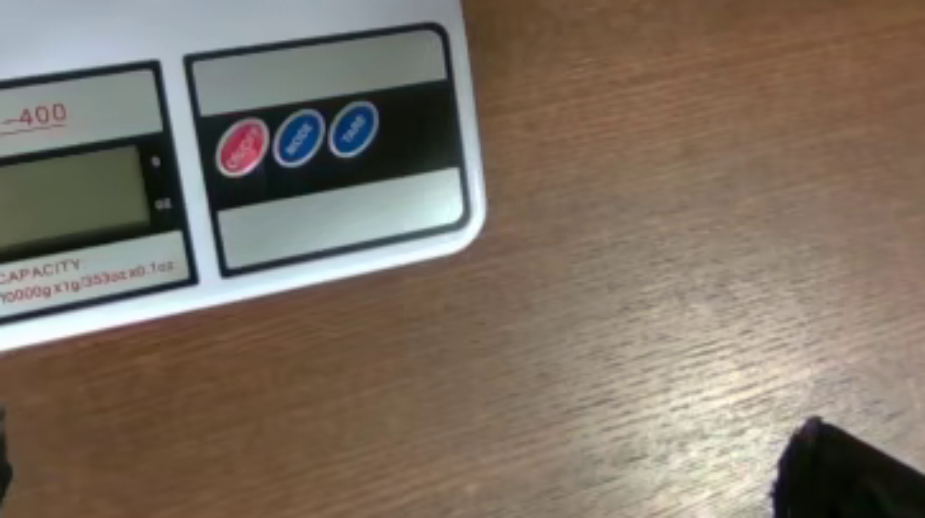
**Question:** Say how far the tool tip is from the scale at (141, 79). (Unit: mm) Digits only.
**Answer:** 132

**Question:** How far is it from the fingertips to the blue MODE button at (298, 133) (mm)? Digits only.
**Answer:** 125

